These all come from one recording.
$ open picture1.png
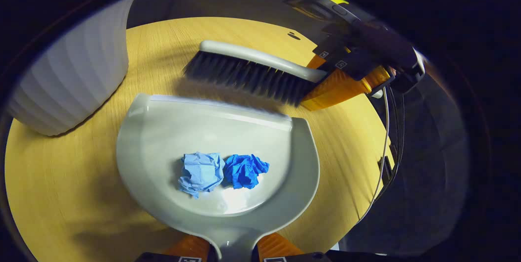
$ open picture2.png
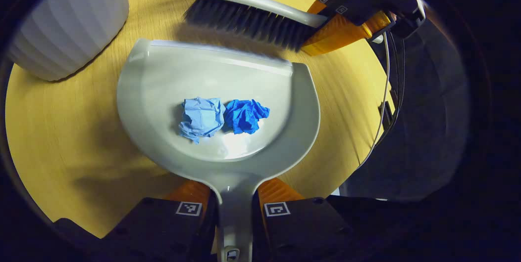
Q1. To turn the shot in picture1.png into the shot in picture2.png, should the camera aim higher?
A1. No.

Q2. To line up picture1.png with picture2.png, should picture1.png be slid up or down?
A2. Up.

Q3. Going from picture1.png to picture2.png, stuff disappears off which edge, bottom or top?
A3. Top.

